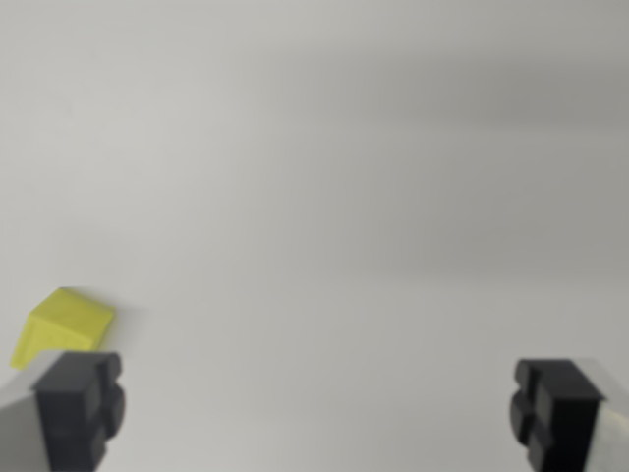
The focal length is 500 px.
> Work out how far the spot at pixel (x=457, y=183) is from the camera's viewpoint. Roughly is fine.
430 mm
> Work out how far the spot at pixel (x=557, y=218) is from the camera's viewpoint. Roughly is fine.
441 mm
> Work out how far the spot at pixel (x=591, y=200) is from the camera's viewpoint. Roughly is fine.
438 mm
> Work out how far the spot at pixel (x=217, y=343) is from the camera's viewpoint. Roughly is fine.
466 mm
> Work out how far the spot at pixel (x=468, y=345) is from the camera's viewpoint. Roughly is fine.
471 mm
